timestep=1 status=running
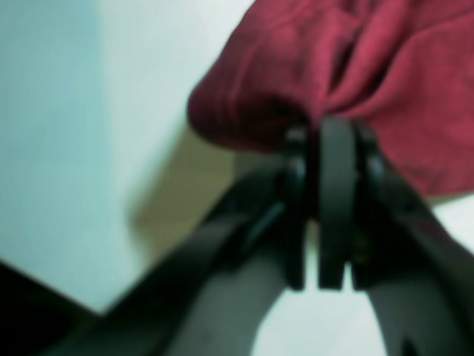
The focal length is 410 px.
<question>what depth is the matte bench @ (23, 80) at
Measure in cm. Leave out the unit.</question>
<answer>23.4</answer>
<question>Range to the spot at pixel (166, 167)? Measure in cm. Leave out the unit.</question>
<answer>22.6</answer>
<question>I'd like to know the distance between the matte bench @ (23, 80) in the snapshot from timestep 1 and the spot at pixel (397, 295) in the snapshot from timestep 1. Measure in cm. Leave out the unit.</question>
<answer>22.1</answer>
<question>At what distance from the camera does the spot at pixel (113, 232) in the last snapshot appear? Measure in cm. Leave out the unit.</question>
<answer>22.5</answer>
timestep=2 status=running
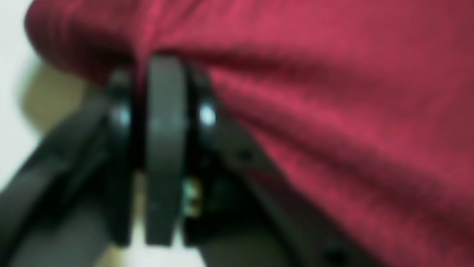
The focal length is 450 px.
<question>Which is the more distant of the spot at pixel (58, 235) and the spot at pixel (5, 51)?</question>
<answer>spot at pixel (5, 51)</answer>
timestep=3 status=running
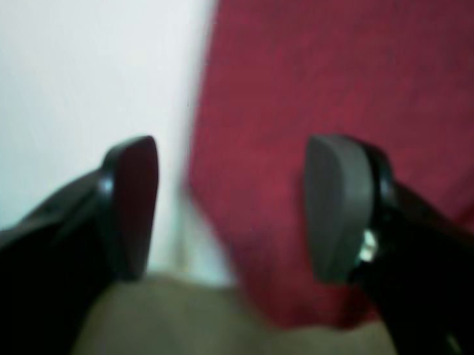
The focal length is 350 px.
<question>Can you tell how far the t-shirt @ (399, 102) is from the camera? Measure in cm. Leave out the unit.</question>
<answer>15.1</answer>
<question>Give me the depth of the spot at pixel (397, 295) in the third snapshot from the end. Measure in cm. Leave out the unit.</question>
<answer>7.9</answer>
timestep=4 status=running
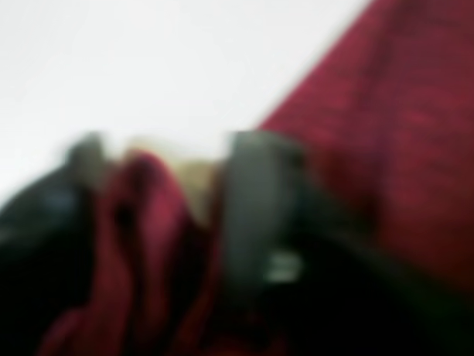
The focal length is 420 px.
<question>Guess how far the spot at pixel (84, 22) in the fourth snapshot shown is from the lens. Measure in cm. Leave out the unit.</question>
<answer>10.4</answer>
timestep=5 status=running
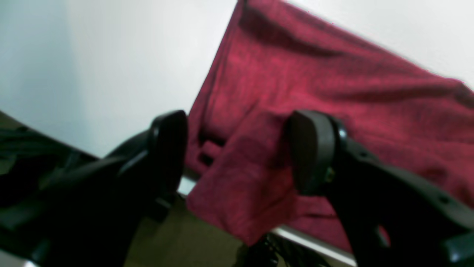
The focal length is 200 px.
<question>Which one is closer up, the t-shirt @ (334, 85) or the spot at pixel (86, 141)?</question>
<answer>spot at pixel (86, 141)</answer>
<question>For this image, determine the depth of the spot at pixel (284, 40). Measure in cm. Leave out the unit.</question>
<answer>14.4</answer>
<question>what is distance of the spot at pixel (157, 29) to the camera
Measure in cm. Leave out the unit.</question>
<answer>13.8</answer>
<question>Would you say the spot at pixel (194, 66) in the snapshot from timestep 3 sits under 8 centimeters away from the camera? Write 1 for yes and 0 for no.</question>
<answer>0</answer>
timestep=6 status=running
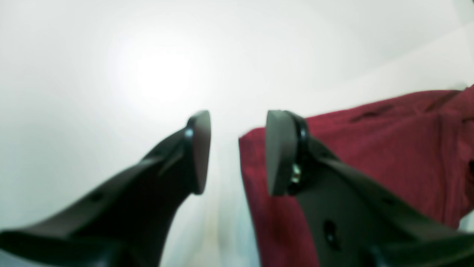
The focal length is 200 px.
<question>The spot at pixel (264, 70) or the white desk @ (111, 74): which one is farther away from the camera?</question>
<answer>spot at pixel (264, 70)</answer>
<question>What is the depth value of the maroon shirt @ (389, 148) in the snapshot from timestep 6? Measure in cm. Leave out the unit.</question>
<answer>22.0</answer>
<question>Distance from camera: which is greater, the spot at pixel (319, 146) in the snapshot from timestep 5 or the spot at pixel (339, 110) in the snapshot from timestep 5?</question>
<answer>spot at pixel (339, 110) in the snapshot from timestep 5</answer>
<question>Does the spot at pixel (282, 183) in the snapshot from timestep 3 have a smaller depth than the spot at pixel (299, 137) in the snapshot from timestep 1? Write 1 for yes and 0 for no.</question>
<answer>0</answer>
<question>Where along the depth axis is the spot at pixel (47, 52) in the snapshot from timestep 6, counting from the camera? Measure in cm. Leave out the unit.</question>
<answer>16.3</answer>
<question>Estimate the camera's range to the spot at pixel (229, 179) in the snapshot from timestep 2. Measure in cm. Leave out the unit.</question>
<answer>8.6</answer>
